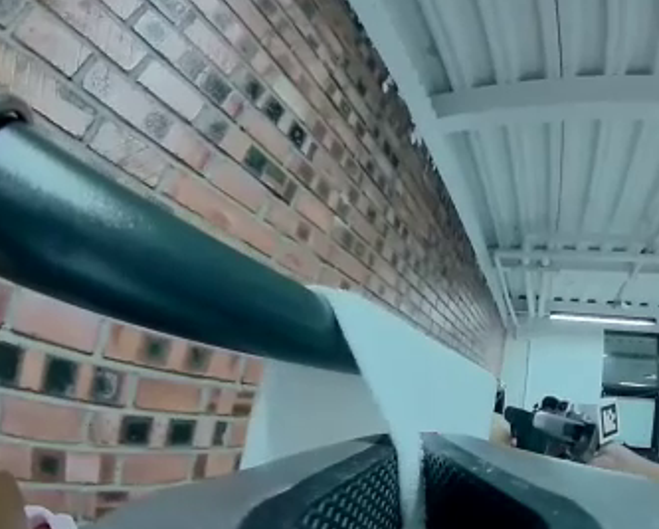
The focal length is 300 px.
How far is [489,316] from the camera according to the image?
2544 millimetres

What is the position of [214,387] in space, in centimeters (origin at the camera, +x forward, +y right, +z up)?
(50.0, -20.5, -20.7)

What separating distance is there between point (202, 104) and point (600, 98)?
1473 mm

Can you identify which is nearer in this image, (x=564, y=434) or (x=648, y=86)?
(x=564, y=434)

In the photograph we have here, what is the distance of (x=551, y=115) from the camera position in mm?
1056

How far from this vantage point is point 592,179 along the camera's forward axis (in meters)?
1.430

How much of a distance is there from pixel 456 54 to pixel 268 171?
3.960 feet

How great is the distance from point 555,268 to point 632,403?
105.16 inches

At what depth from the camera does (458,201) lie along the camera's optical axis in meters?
1.571

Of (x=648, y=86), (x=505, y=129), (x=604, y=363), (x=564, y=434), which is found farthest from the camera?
(x=604, y=363)

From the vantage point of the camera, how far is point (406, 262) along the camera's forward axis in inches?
42.25

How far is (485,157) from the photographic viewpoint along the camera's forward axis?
169.3cm

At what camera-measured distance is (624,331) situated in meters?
2.712

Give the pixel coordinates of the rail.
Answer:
[76, 212]

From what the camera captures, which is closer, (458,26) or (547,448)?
(547,448)

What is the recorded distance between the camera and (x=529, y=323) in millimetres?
3299

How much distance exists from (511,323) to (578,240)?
1.705m

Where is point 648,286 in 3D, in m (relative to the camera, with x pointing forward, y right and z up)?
(2.167, 3.524, -0.172)
